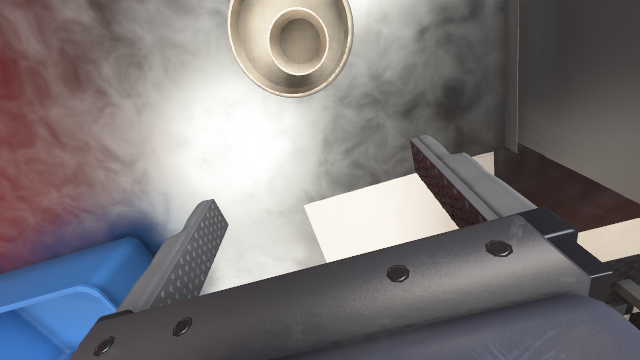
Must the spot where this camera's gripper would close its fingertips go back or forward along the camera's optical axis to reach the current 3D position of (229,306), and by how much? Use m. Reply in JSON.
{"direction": "back", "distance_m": 0.090}

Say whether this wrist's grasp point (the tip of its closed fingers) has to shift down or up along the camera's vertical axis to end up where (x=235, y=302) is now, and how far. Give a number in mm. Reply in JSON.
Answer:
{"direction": "down", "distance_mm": 26}

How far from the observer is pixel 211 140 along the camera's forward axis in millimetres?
453

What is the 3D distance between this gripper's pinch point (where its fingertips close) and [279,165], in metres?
0.329

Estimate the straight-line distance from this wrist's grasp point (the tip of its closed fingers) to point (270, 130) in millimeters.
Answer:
313

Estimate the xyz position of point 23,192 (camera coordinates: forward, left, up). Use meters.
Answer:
(0.486, 0.514, -0.022)

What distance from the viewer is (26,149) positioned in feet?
1.480

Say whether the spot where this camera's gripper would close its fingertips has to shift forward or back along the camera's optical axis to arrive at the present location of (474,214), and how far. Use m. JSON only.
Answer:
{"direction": "back", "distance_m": 0.066}

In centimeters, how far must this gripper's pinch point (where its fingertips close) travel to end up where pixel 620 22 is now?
31.3

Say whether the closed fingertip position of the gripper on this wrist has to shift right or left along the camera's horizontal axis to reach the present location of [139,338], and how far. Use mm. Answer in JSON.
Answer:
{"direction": "left", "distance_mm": 38}

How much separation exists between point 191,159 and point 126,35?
190 millimetres

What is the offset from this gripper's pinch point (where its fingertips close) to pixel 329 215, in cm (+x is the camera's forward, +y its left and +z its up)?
(36.6, -2.1, -6.3)

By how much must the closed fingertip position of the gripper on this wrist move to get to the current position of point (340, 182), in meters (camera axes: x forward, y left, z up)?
(0.339, -0.040, -0.002)

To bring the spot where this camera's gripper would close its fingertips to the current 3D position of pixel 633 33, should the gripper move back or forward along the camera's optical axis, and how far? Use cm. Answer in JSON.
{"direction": "forward", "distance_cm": 8.1}

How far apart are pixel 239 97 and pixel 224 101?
2.4cm

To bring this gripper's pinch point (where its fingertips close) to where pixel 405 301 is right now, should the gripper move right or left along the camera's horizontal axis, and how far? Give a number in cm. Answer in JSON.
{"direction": "right", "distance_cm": 2.0}

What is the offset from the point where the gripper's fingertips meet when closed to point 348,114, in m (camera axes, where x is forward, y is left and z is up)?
(0.285, -0.049, 0.106)

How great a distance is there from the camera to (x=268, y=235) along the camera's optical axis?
54.3cm

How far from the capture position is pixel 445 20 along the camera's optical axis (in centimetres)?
38.6

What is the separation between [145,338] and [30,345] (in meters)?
0.874
